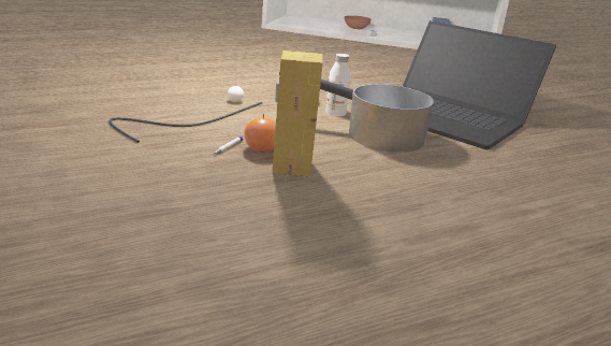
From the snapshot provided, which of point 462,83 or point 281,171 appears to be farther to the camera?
point 462,83

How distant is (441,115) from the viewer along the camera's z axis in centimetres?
136.0

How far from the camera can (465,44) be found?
4.851 feet

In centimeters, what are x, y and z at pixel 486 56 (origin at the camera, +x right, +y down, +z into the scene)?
(46.6, -30.1, 144.5)

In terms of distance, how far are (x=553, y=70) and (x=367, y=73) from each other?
713 mm

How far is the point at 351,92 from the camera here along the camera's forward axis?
1198 millimetres

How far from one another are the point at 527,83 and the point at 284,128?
28.54 inches

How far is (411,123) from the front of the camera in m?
1.134

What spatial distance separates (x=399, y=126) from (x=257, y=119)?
11.45 inches

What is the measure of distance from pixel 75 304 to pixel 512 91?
1142 millimetres

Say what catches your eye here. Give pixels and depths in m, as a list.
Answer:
- pot [384, 120]: 1.129 m
- laptop [478, 81]: 1.443 m
- box [296, 112]: 0.959 m

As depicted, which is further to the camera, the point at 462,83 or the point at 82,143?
the point at 462,83

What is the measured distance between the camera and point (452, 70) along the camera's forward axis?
1.482 meters

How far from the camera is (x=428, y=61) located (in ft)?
4.985

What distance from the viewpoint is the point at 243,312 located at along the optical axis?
2.177 ft

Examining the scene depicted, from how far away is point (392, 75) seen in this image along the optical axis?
5.605ft

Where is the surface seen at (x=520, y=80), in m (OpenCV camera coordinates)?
(0.528, -0.230, 1.393)
